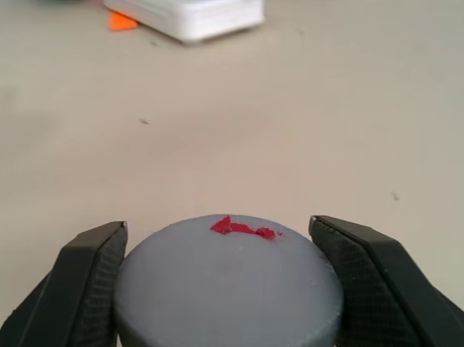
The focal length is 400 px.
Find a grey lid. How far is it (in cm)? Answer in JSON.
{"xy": [229, 306], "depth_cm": 7.4}
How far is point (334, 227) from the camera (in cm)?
8.9
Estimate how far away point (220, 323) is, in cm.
7.0
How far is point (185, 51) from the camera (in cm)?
32.9
